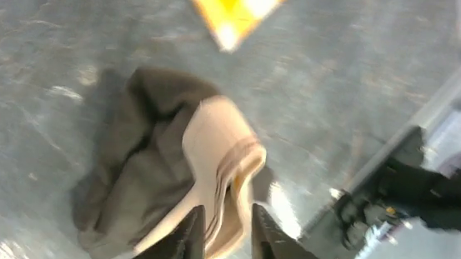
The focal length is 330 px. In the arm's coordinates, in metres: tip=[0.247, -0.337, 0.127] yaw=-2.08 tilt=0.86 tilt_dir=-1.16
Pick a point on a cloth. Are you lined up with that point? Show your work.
Cloth: pixel (234, 1)
Spot straight below the gripper: (137, 168)
Error right in the image ≈ 0.082 m
Error up in the image ≈ 0.125 m
Image right, in the arm's axes = (cos(yaw), sin(yaw)) = (cos(-2.08), sin(-2.08)) = (-0.487, -0.873)
Image up, in the arm's axes = (-sin(yaw), cos(yaw)) = (0.873, -0.487)
Move = error right · image right + error up · image up = 0.082 · (-0.487, -0.873) + 0.125 · (0.873, -0.487) = (0.069, -0.132) m
Target = tip + move = (0.247, -0.337) + (0.069, -0.132) = (0.316, -0.469) m
Distance to move = √(0.069² + (-0.132)²) = 0.149 m
Lined up (within 0.02 m)? 0.149 ≥ 0.02, so no
